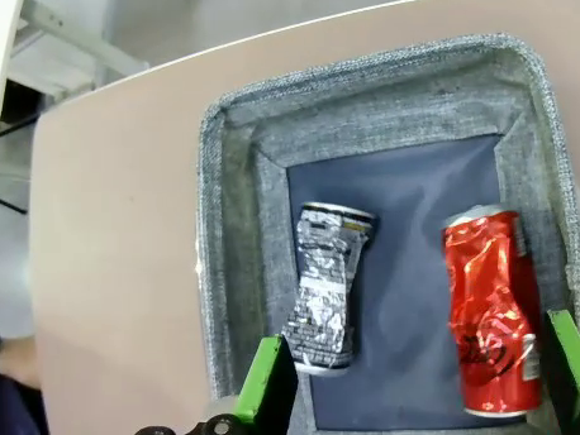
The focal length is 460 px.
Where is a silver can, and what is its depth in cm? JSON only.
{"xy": [328, 287], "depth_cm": 28.7}
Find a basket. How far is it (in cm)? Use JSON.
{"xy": [224, 269], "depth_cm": 30.1}
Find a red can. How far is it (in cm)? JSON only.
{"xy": [493, 312], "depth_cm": 23.4}
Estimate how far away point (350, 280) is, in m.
0.29
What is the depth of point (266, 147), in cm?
33.1
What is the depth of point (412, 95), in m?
0.30
